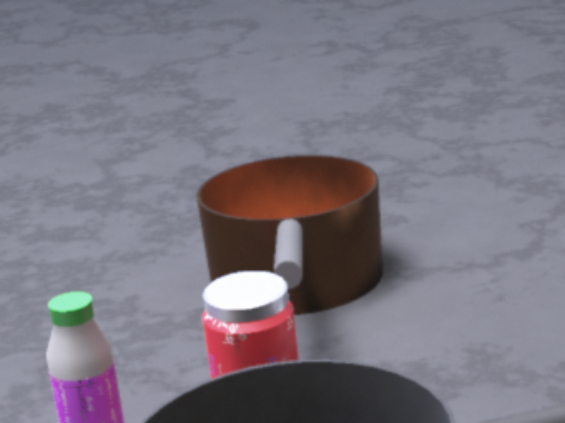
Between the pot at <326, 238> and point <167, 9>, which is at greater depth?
point <167, 9>

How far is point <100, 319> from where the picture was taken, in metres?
1.27

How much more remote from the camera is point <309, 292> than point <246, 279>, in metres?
0.22

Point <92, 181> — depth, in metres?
1.63

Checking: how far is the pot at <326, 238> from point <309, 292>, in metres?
0.05

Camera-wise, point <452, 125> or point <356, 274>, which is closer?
point <356, 274>

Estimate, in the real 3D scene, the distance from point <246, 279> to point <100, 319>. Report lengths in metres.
0.30

